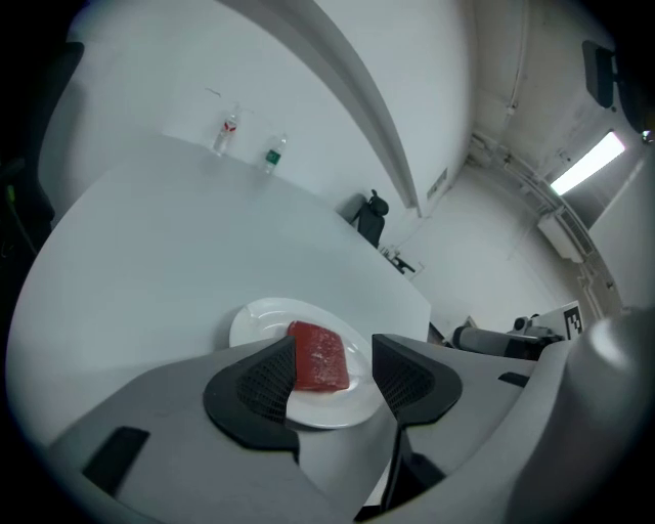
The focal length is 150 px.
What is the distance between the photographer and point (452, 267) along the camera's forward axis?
2407mm

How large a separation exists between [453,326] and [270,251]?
3.456 m

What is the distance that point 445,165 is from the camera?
5.503 feet

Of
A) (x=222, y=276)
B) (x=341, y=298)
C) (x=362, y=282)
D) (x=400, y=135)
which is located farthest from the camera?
(x=400, y=135)

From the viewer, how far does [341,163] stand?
0.983 metres

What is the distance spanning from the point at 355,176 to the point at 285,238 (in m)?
1.132

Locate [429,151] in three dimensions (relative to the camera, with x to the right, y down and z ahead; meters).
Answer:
(1.004, -1.116, 1.225)

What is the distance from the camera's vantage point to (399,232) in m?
2.735

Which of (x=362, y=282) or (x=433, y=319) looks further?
(x=433, y=319)

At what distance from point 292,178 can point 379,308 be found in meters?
0.882

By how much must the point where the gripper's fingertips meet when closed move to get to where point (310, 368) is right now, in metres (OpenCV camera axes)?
(-0.025, 0.036, 0.003)

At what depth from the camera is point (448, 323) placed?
7.907 ft

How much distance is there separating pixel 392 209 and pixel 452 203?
5.091 ft

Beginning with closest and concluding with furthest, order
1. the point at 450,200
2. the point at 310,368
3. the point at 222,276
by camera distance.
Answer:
the point at 310,368
the point at 222,276
the point at 450,200

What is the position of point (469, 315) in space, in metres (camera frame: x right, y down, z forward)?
(2.542, 1.001, 2.194)

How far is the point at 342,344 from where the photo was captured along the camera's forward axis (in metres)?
0.155

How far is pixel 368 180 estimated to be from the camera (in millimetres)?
1297

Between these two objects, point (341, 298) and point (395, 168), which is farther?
point (395, 168)

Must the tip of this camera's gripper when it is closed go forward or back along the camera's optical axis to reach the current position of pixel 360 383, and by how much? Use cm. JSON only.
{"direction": "forward", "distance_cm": 2.6}

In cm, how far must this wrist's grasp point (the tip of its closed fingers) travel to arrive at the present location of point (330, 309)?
10.5

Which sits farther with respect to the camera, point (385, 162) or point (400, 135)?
point (385, 162)

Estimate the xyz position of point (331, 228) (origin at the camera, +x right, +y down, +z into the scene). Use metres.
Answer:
(0.002, -0.123, 0.573)

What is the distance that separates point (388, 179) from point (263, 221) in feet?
5.171

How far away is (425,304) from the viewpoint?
605 millimetres

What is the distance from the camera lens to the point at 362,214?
3.994 feet

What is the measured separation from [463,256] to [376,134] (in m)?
2.606

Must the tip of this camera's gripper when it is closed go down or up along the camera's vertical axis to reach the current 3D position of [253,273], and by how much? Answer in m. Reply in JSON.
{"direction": "up", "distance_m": 0.038}
